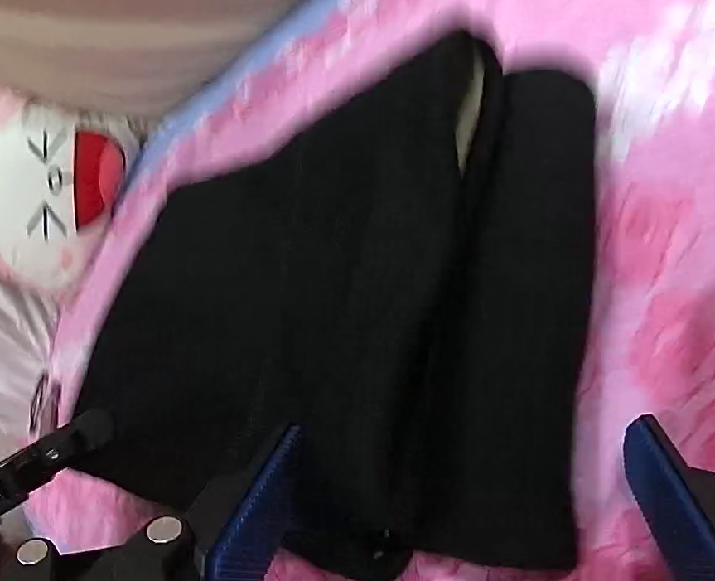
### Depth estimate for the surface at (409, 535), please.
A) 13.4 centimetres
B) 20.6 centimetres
A) 13.4 centimetres

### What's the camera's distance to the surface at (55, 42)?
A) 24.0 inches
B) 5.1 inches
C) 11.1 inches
A) 24.0 inches

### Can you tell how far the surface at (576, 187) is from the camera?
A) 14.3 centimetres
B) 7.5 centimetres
A) 14.3 centimetres

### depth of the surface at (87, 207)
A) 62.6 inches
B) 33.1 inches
B) 33.1 inches

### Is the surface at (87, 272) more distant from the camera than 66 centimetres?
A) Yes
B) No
A) Yes

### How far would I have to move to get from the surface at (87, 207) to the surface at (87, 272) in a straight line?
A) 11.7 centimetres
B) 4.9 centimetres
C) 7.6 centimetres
A) 11.7 centimetres

